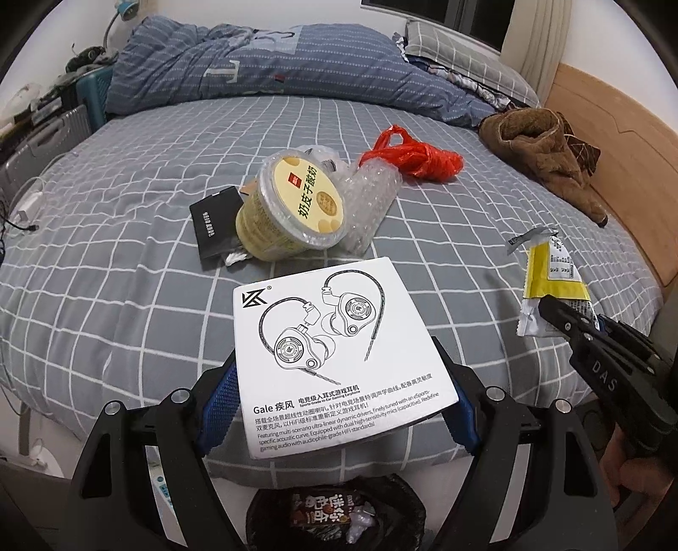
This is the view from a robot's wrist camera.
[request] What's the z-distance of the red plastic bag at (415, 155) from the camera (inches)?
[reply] 12.7 in
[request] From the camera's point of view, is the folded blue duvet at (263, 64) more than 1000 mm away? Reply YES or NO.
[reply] NO
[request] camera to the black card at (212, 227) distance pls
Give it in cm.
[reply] 22.9 cm
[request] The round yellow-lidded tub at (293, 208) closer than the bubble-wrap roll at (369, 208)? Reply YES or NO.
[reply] YES
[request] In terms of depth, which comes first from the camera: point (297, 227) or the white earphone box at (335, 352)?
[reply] the white earphone box at (335, 352)
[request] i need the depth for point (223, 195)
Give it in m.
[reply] 0.271 m
